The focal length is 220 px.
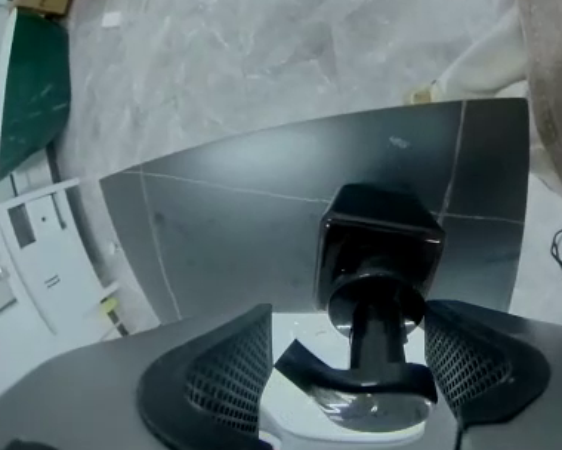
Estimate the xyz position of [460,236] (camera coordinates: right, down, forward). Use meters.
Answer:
(0.144, 0.013, 0.145)

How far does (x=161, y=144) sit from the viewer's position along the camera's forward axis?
3.891 ft

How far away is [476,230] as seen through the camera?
0.137m

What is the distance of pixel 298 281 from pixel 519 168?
0.725ft

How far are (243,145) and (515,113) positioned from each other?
220mm

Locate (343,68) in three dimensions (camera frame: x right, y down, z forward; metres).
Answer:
(0.212, -0.604, 0.717)

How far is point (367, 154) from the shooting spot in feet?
0.488

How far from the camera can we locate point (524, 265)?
26.57 inches

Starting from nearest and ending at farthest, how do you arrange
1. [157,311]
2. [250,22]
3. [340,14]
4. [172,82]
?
[157,311] → [340,14] → [250,22] → [172,82]

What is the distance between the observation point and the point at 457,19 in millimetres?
455

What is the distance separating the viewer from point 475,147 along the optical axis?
0.115 meters

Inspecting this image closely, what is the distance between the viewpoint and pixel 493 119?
102 millimetres

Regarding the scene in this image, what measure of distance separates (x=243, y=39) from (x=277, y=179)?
100.7 cm

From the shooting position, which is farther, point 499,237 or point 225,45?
point 225,45

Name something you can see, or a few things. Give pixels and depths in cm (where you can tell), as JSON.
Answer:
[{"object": "glossy black pump", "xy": [380, 243]}, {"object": "smooth black tiled counter", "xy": [225, 218], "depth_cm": 21.8}, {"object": "bottle", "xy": [355, 409]}]

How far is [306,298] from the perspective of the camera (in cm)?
22.2

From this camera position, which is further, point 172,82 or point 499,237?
point 172,82

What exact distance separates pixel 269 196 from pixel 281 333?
17.4 cm
